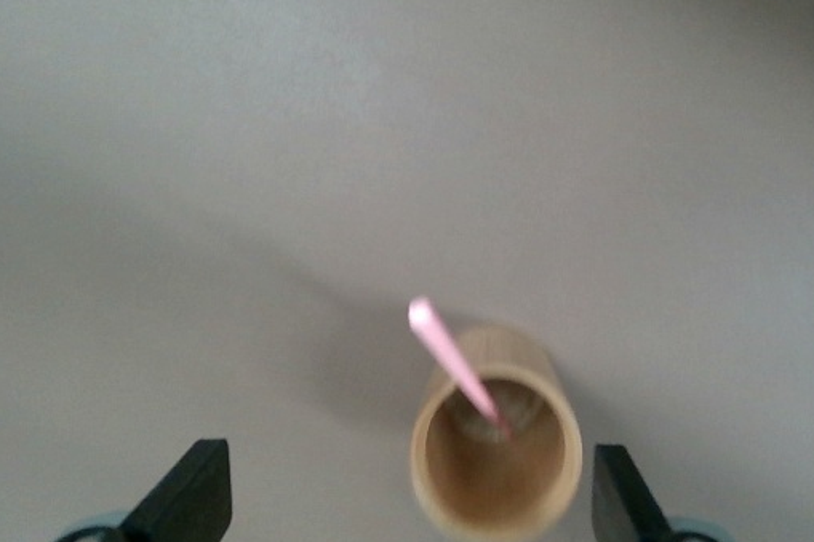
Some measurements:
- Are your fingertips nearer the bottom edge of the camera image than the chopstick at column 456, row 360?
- yes
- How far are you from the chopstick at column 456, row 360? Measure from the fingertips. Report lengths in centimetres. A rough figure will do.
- approx 10 centimetres
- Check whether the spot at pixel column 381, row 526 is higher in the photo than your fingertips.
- no
